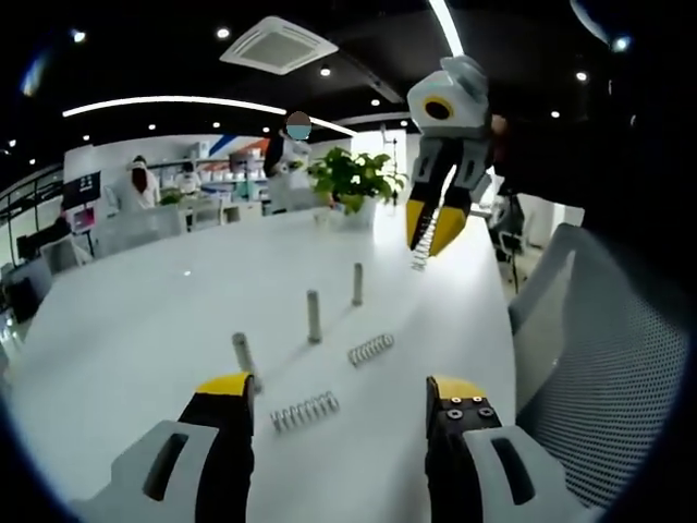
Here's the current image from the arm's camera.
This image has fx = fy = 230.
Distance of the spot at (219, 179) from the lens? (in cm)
roughly 356.4cm
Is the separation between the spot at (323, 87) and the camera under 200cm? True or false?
false
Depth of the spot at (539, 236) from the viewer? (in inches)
roughly 131.5in
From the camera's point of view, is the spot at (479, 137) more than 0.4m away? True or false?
false
